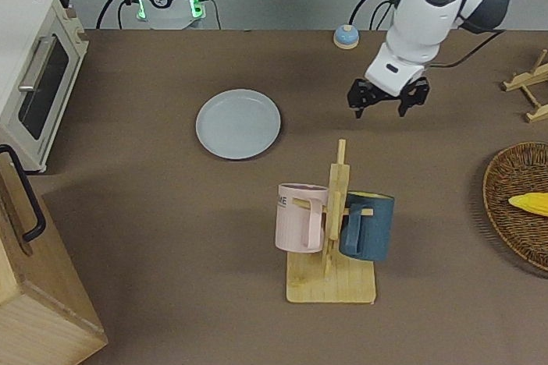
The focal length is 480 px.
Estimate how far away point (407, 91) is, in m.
0.859
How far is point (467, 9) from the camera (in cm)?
76.5
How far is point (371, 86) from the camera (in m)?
0.887
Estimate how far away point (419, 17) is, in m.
0.704
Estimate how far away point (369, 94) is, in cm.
91.8
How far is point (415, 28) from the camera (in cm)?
72.1
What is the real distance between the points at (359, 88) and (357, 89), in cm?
0.6
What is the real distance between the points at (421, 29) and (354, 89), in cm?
21.6
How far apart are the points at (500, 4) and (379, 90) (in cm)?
25.2
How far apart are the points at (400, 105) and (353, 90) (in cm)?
12.7
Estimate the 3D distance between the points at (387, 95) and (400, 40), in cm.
15.2
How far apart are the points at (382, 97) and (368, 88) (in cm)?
3.2
